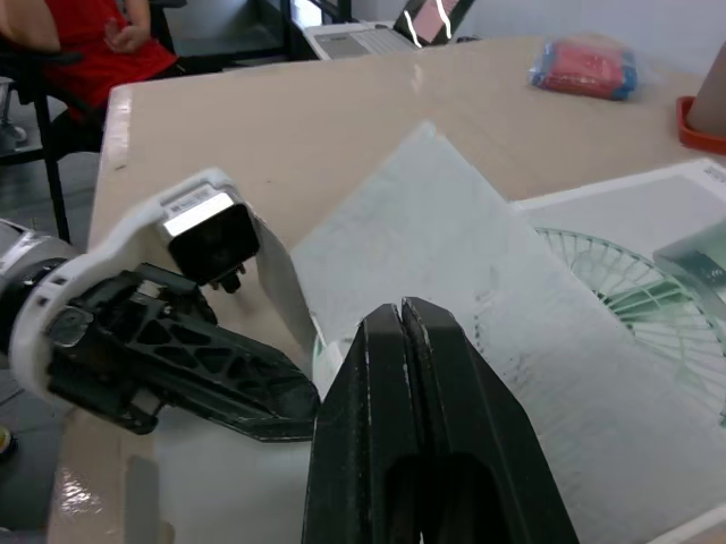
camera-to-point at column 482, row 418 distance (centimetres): 6.2
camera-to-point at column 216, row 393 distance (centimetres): 15.2
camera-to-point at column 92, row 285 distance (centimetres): 17.1
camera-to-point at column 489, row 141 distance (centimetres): 45.4
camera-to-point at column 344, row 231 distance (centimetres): 17.1
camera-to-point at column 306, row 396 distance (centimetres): 15.0
